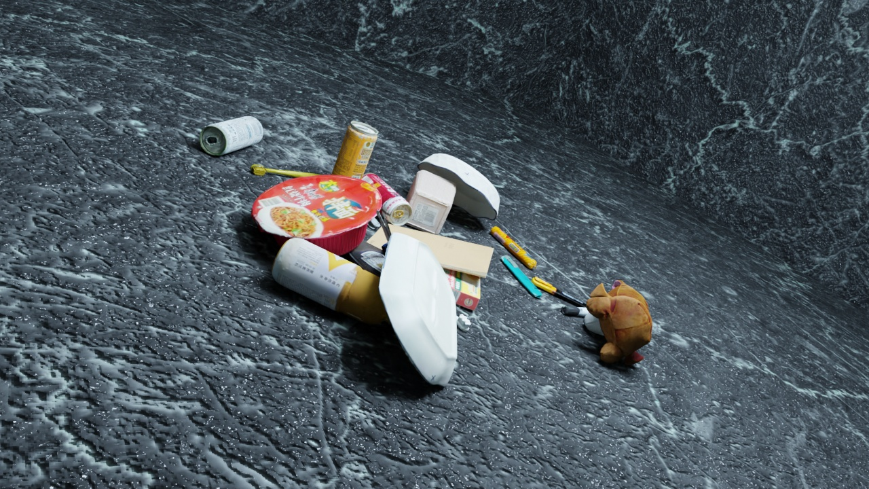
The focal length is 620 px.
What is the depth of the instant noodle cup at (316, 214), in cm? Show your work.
Opposite edges: (255, 200), (369, 220)
Physical span: about 17.6 cm
Span in the image = sqrt((369 - 255)^2 + (220 - 200)^2) = 116 px
Distance = focal length * physical span / span in the image = 620 * 17.6 / 116 = 94.1 cm
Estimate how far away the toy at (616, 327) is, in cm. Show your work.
Opposite edges: (617, 280), (617, 363)
Physical span: about 14.4 cm
Span in the image = 363 - 280 = 83 px
Distance = focal length * physical span / span in the image = 620 * 14.4 / 83 = 107.6 cm
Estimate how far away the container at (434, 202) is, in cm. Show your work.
Opposite edges: (439, 176), (418, 229)
Physical span: about 11.4 cm
Span in the image = sqrt((439 - 418)^2 + (229 - 176)^2) = 57 px
Distance = focal length * physical span / span in the image = 620 * 11.4 / 57 = 124.0 cm
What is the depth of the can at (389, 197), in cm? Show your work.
Opposite edges: (370, 173), (402, 225)
Physical span: about 12.0 cm
Span in the image = sqrt((402 - 370)^2 + (225 - 173)^2) = 61 px
Distance = focal length * physical span / span in the image = 620 * 12.0 / 61 = 122.0 cm
